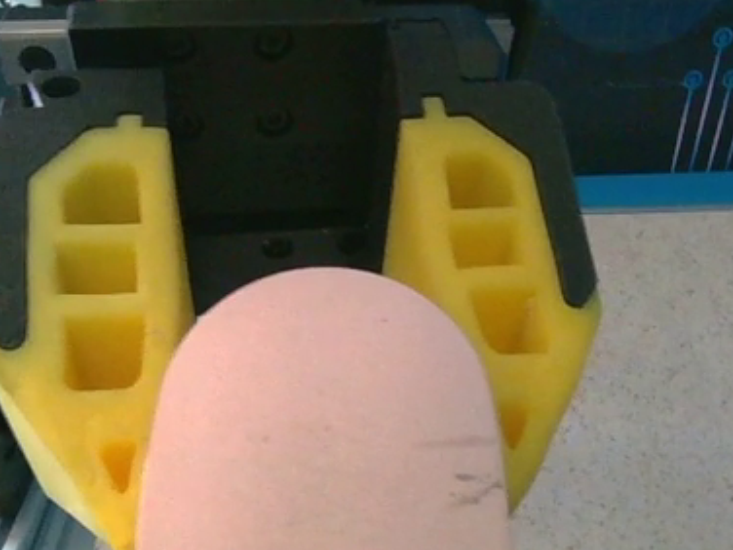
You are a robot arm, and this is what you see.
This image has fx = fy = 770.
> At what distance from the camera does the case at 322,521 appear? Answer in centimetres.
7.5cm
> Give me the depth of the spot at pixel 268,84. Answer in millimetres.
137mm
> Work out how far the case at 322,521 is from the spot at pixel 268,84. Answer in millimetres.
86mm
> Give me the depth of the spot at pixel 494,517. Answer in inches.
3.1in
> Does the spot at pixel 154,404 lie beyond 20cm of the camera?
no
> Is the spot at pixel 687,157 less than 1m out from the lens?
yes
